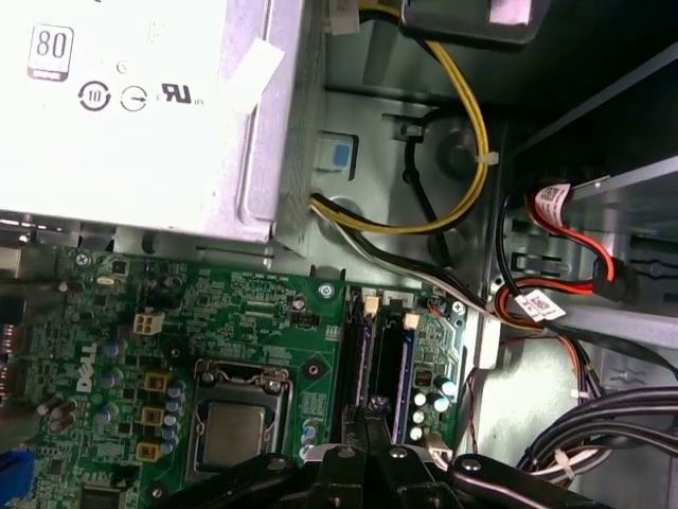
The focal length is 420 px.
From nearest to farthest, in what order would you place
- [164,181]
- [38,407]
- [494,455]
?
[164,181], [38,407], [494,455]

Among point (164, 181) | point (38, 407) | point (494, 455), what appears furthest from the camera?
point (494, 455)

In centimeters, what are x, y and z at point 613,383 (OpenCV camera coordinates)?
(12.5, 5.6, 18.8)

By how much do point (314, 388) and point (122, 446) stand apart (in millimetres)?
108

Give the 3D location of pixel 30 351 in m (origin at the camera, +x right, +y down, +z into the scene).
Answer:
(-0.165, 0.049, 0.223)

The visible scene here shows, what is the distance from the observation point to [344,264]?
24.0 centimetres

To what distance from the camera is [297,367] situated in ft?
0.750

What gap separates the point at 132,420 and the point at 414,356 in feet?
0.512

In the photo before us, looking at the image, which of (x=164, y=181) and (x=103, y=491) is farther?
(x=103, y=491)

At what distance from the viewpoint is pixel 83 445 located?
223 millimetres

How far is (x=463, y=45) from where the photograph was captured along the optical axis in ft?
0.314

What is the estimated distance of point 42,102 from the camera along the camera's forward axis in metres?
0.087

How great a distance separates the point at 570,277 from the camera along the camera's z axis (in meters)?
0.239

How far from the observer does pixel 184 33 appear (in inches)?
3.47

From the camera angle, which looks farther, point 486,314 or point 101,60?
point 486,314

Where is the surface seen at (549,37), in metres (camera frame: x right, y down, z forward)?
(0.083, -0.087, 0.163)

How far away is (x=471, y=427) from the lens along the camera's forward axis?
242mm

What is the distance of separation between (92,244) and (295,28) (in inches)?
7.67

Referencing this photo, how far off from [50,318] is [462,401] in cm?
23.2

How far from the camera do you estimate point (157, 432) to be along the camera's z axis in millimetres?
223

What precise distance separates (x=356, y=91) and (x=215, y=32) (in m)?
0.166

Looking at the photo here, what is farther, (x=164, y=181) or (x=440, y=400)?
(x=440, y=400)
